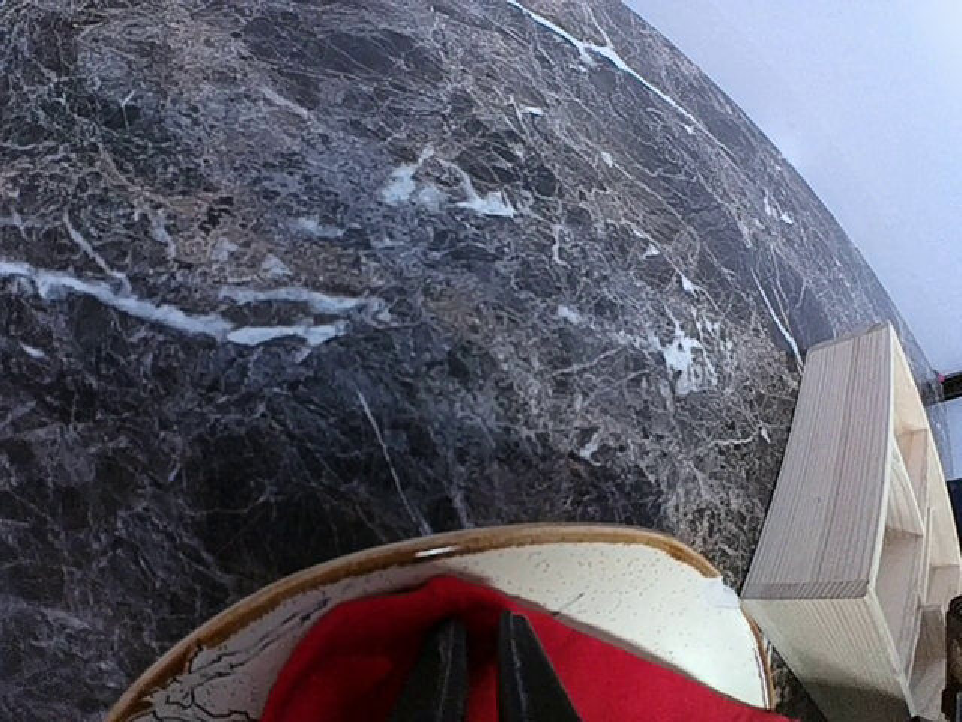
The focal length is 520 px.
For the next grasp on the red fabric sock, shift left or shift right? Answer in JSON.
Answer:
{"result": "left"}
